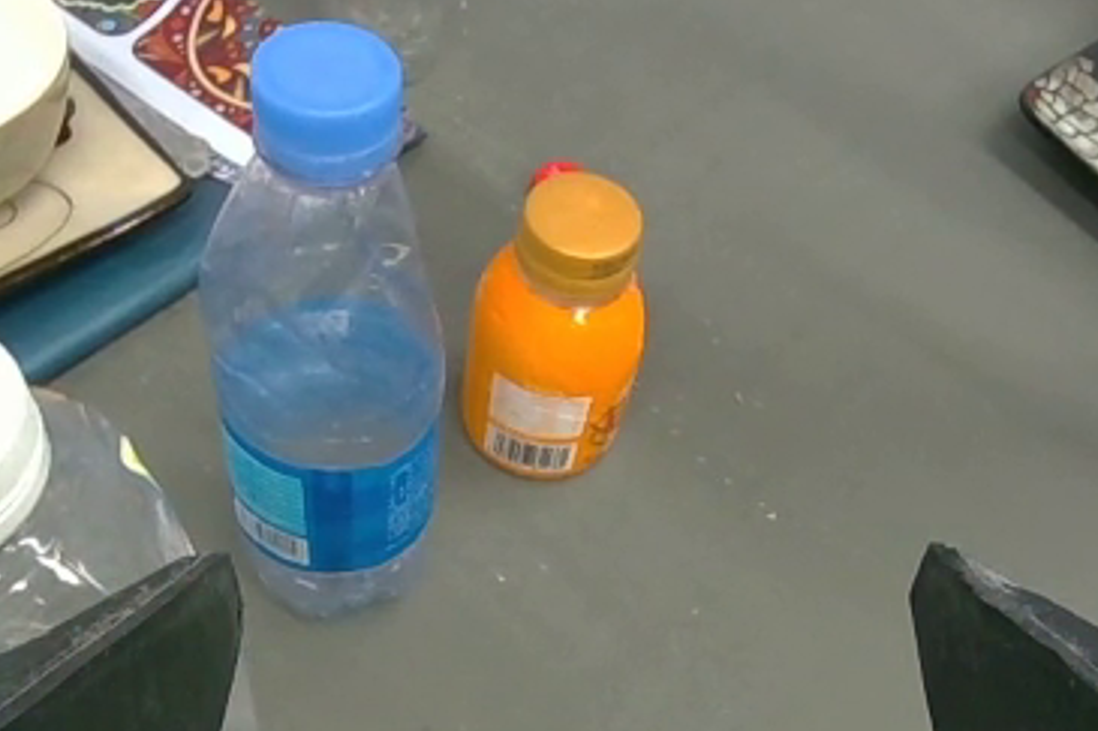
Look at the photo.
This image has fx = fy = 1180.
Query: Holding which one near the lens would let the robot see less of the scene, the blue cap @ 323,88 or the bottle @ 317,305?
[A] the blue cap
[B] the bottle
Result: [B]
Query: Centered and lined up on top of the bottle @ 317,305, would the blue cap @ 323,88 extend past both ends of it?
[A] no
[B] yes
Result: [A]
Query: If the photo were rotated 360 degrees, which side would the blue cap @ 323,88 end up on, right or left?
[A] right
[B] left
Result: [B]
